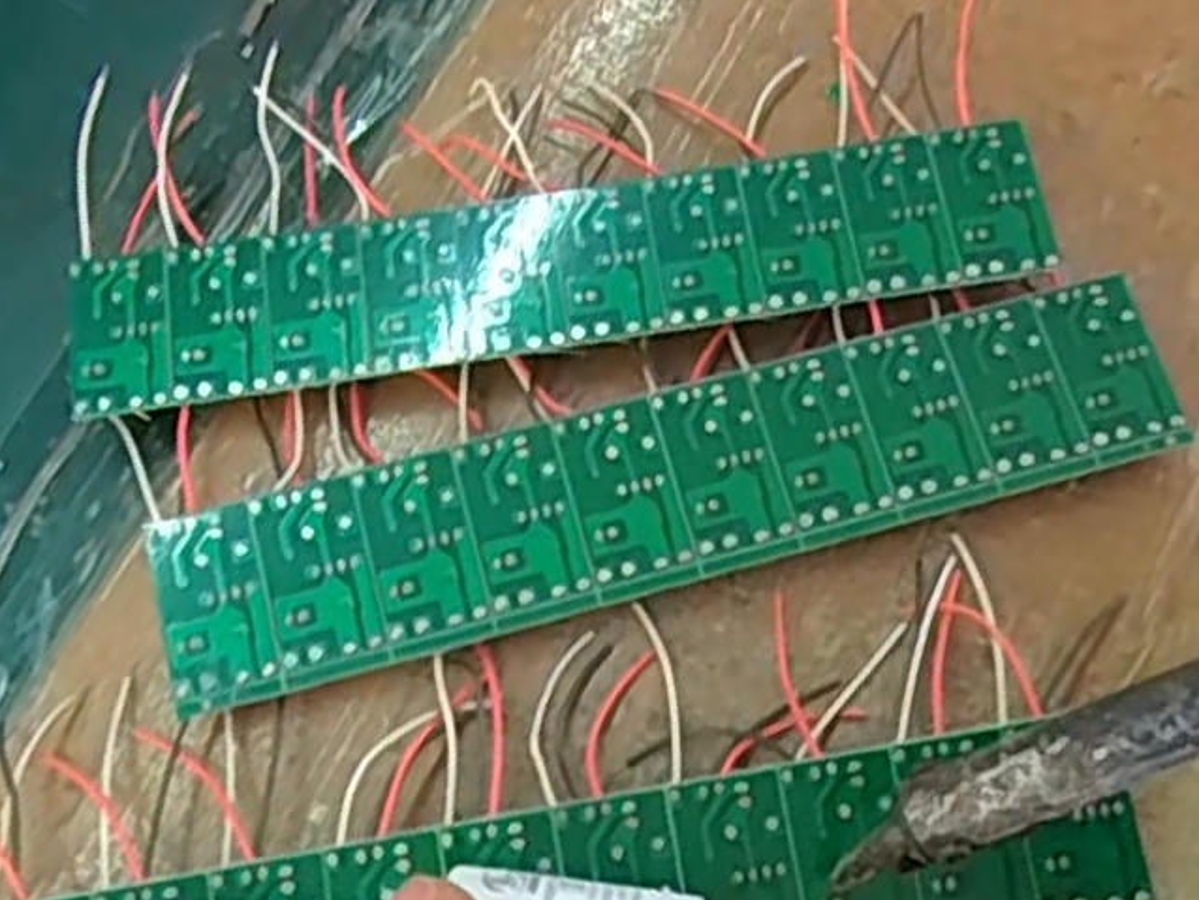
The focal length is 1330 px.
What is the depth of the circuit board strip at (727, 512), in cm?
26.2
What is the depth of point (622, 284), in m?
0.28
